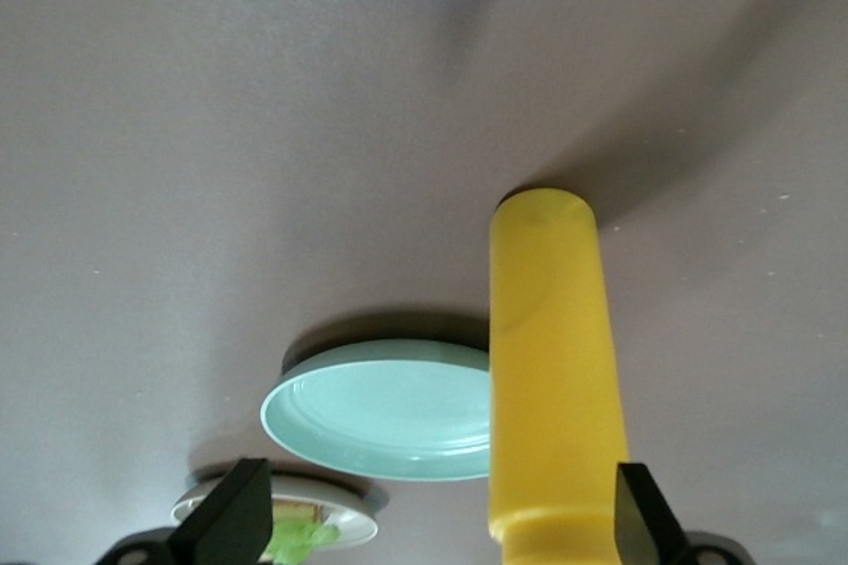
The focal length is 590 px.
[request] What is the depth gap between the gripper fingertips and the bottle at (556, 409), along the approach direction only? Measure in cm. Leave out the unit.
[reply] 2.2
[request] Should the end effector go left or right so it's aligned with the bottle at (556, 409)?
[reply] right
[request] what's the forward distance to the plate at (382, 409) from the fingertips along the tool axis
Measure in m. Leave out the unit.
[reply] 0.240
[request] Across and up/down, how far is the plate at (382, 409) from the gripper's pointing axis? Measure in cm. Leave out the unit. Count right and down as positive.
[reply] [-6.1, 7.2]
